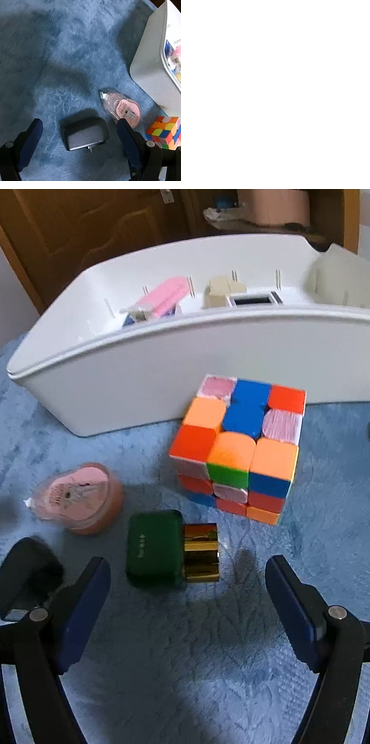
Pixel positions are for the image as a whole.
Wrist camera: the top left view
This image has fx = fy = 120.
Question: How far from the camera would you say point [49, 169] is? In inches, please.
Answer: 5.2 inches

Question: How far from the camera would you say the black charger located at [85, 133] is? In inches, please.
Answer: 5.3 inches

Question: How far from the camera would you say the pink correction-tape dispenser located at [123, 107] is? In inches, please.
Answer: 6.5 inches

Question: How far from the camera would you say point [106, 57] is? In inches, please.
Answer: 7.2 inches

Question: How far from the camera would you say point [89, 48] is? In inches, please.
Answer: 6.8 inches

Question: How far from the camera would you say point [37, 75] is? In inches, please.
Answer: 5.6 inches

